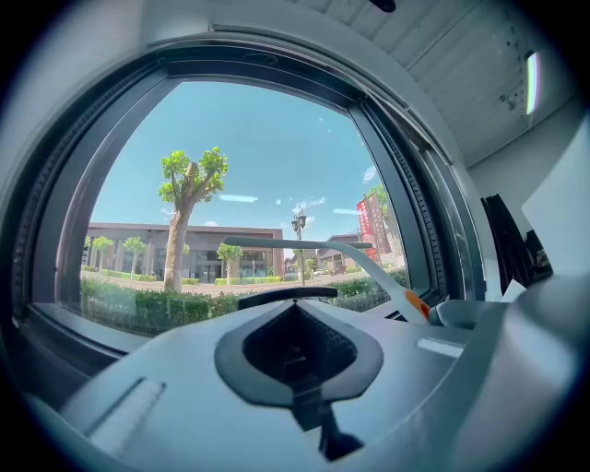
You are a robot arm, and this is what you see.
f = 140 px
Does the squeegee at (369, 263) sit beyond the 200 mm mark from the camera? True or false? false
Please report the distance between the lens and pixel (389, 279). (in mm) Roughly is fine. roughly 93 mm
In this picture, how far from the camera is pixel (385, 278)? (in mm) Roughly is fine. roughly 95 mm
